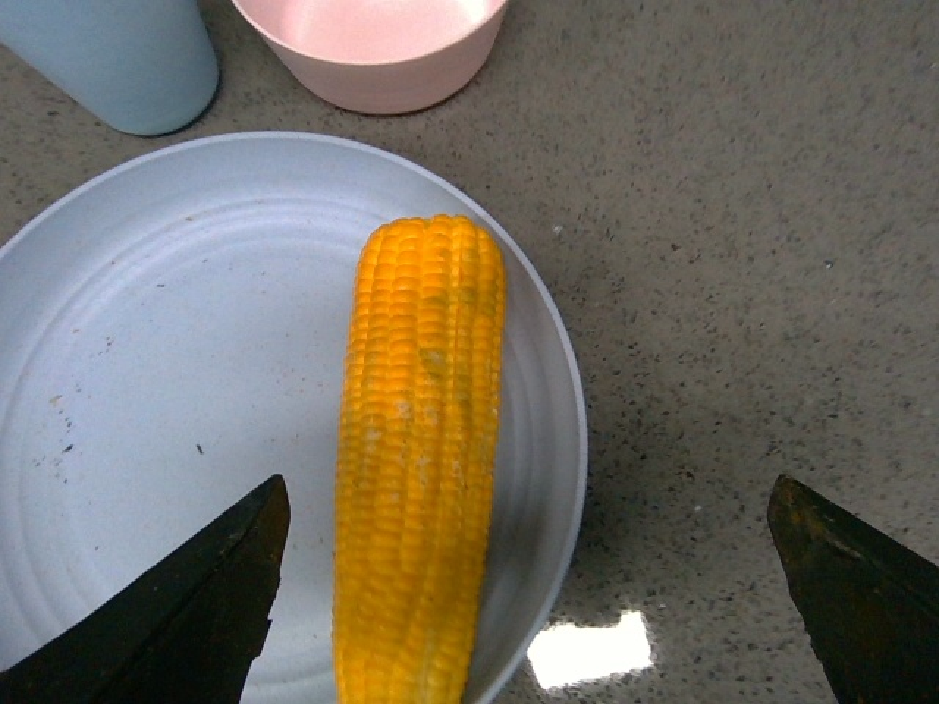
[request] If the arm picks up the corn and sets it down on the blue cup, is its sideways motion in the image rightward?
[A] yes
[B] no
[reply] [B]
[request] Assuming the lens faces south, is the corn east or west of the blue cup?
[A] east
[B] west
[reply] [B]
